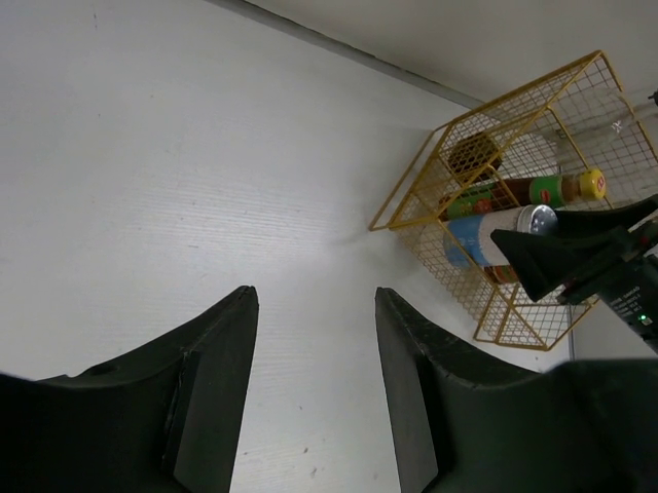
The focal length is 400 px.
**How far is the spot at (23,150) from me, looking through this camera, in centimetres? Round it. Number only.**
33

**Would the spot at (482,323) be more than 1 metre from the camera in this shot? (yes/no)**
No

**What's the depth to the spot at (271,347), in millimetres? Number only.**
432

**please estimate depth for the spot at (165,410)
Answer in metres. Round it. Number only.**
0.07

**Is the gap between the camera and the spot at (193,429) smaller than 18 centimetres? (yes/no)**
Yes

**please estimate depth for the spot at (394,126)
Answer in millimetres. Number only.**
567

